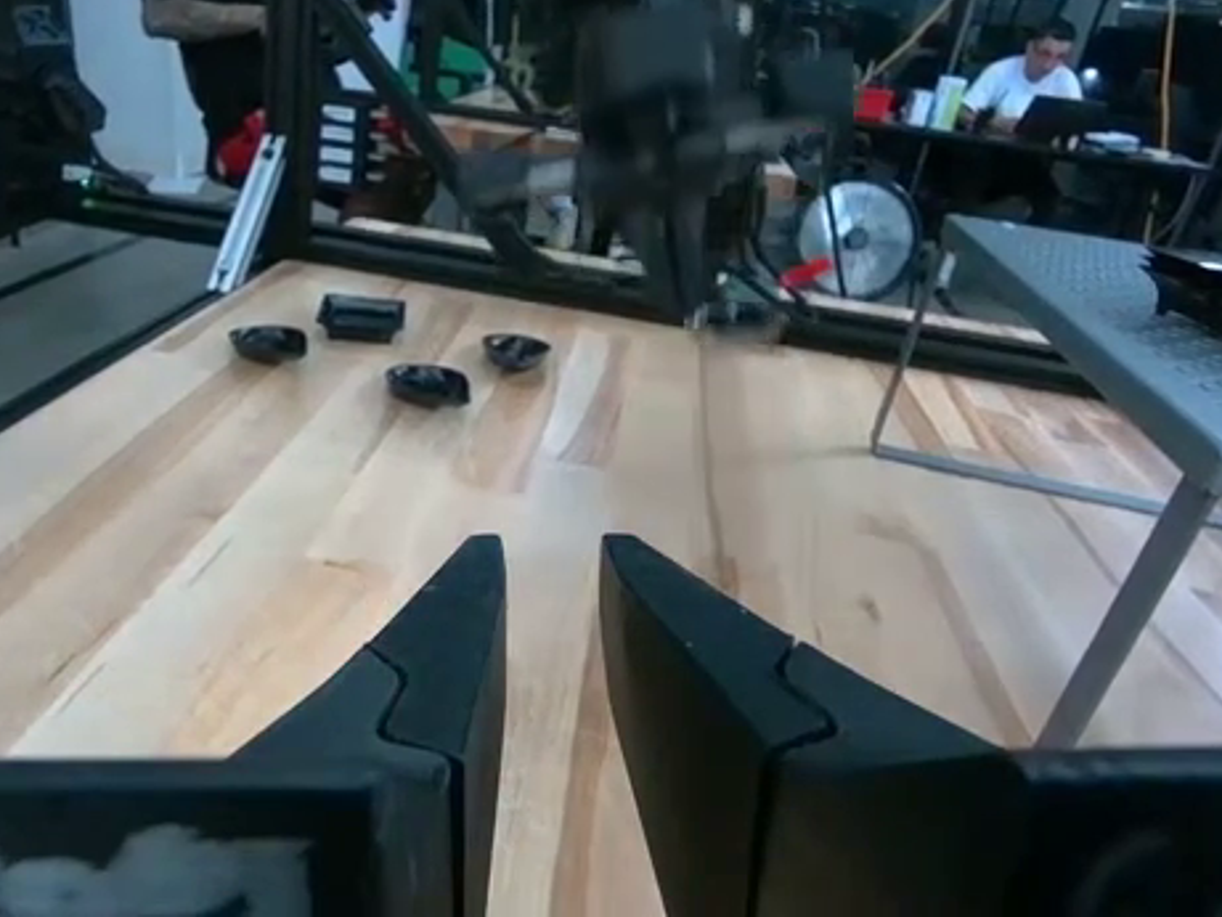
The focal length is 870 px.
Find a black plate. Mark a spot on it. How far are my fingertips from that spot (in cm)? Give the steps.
Where the fingertips would meet: at (572, 588), depth ≈ 10.9 cm
Black plate: at (425, 385), depth ≈ 54.3 cm
Forward = object depth - fingertip depth = 54.3 - 10.9 = 43.4 cm
Right of the fingertips ≈ -5.0 cm
Down from the fingertips ≈ -5.4 cm
Distance = √(forward² + right² + down²) = √(43.4² + (-5.0)² + (-5.4)²) = 44.0 cm
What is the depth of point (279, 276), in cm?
73.4
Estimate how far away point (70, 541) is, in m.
0.375
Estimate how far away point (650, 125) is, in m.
0.378
